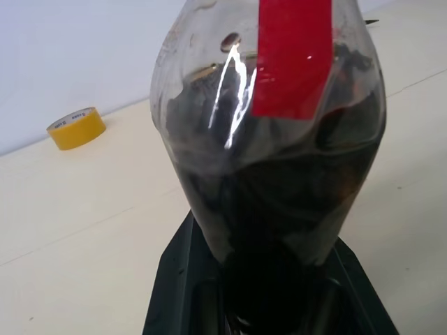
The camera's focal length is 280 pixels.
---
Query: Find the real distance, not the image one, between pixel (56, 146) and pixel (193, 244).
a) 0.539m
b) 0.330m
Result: a
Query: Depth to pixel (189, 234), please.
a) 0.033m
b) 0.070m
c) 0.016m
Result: b
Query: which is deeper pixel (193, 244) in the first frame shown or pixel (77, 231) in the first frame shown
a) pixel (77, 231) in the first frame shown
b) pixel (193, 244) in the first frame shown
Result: a
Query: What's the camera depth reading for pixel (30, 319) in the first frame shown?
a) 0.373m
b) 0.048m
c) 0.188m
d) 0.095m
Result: c
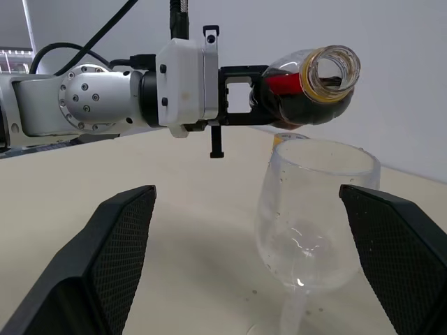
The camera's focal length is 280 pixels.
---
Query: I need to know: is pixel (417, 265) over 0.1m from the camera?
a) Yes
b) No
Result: b
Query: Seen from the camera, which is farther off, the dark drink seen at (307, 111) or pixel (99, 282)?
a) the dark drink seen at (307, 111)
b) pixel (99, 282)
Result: a
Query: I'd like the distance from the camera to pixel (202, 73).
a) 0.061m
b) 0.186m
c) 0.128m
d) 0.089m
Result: b
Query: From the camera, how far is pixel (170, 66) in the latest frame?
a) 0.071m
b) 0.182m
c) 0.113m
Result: b
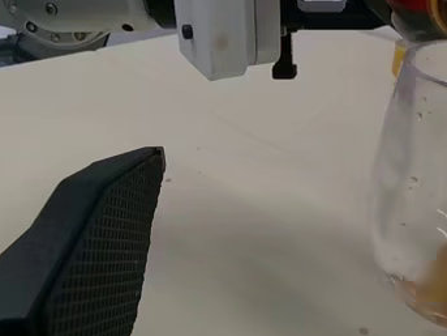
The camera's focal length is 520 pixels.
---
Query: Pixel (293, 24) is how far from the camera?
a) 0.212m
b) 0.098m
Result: a
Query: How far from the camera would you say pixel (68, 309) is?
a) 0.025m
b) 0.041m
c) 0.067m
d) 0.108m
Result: c
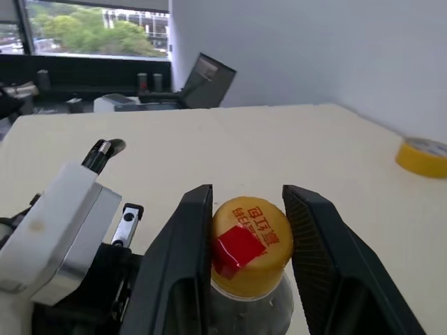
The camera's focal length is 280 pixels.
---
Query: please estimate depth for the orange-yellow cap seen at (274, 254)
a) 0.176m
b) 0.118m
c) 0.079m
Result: c
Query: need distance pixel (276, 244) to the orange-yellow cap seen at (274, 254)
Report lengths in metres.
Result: 0.004m
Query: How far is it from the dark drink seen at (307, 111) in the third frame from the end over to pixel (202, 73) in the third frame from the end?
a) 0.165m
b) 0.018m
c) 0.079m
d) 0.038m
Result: c
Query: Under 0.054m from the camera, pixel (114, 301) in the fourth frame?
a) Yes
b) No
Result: b
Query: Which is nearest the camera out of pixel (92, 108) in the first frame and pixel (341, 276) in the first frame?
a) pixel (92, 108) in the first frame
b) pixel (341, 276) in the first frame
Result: b
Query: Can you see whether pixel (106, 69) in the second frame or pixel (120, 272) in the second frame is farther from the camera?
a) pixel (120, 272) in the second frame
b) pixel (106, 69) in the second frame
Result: b
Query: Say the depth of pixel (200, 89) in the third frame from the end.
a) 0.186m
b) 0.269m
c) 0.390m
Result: a
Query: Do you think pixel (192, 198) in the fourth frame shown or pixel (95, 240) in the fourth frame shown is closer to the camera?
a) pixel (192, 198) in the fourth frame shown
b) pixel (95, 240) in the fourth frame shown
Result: a
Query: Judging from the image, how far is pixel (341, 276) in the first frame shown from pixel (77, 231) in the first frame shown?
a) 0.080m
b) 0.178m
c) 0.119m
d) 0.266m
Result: d
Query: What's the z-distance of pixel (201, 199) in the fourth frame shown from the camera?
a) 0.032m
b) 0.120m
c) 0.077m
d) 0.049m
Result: c
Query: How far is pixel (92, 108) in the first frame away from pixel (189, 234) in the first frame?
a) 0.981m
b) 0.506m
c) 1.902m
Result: b
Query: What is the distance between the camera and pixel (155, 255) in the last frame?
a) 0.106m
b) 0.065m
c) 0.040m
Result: b
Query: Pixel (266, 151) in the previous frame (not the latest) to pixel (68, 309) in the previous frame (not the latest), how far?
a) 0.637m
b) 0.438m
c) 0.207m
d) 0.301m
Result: b
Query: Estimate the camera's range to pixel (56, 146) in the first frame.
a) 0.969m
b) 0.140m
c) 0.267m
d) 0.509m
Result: d
